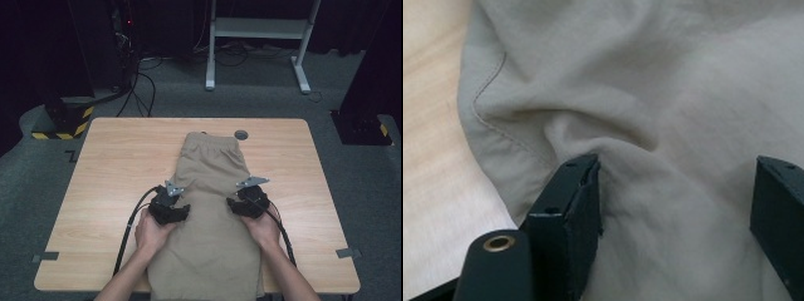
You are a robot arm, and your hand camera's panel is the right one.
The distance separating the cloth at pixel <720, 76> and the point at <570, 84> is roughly 4.8 centimetres.
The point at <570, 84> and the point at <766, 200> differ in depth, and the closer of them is the point at <766, 200>.
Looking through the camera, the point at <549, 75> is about 11.3 centimetres away.
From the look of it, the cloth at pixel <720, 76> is 10.7 centimetres from the camera.
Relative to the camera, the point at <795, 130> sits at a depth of 9.6 centimetres.
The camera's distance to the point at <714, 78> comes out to 10.7 centimetres.
